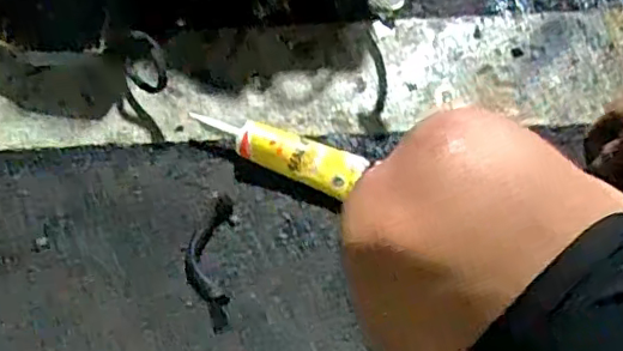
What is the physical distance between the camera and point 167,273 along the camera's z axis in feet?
2.31

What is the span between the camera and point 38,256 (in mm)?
721

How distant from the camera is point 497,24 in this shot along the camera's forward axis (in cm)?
80.7

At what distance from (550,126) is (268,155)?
31.4cm

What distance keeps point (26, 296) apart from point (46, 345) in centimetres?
5.8

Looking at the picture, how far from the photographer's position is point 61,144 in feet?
2.51

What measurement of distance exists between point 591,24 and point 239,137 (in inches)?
17.42

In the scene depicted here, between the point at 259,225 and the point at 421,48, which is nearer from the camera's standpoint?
the point at 259,225

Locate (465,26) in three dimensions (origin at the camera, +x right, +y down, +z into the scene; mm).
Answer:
(185, -178, 805)

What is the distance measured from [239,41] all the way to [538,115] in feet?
1.16

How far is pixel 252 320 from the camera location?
2.252 ft

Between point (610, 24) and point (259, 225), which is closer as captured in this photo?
point (259, 225)

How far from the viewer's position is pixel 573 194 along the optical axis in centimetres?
30.5

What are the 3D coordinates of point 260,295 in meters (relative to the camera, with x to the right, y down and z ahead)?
(-0.053, 0.124, 0.694)

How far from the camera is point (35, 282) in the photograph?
708mm

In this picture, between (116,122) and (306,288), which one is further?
(116,122)

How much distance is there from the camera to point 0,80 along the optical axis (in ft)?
2.58

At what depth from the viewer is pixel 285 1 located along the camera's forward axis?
2.584 ft

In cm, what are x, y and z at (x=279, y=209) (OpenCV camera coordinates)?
(-3.4, 3.6, 71.5)

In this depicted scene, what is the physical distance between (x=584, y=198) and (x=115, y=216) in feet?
1.79

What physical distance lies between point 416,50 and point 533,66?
0.14 m
